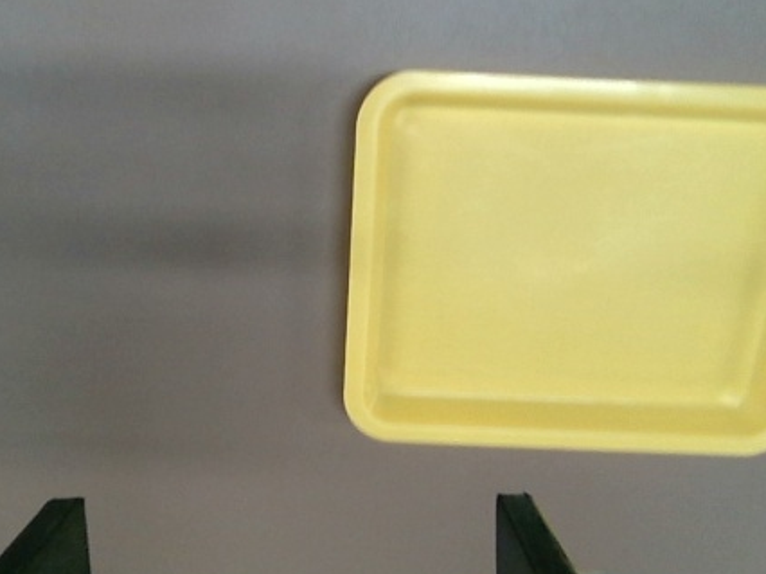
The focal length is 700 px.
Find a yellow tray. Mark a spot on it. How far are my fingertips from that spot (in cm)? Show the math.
Where the fingertips would meet: at (292, 508), depth ≈ 16.4 cm
Yellow tray: at (596, 265), depth ≈ 49.7 cm
Forward = object depth − fingertip depth = 49.7 − 16.4 = 33.3 cm
Right of the fingertips ≈ 19.5 cm
Down from the fingertips ≈ -5.2 cm
Total distance = √(forward² + right² + down²) = √(33.3² + 19.5² + (-5.2)²) = 38.9 cm
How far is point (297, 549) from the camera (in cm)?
57.7
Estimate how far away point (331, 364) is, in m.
0.524
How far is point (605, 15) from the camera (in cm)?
44.4
